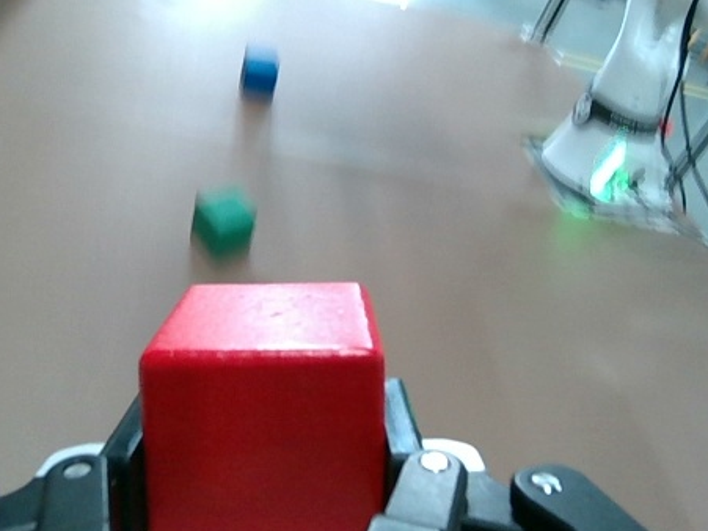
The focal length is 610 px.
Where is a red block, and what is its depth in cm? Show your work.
Location: (264, 374)
Edge pixels: (143, 417), (382, 417)
Apparent span = 382 - 143 = 239 px
Physical span ~ 5.0 cm
Depth = focal length * physical span / apparent span = 610 * 5.0 / 239 = 12.8 cm
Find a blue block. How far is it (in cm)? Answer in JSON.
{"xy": [261, 68], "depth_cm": 93.1}
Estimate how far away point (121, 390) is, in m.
0.500
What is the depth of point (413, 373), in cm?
60.6
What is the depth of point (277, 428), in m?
0.127
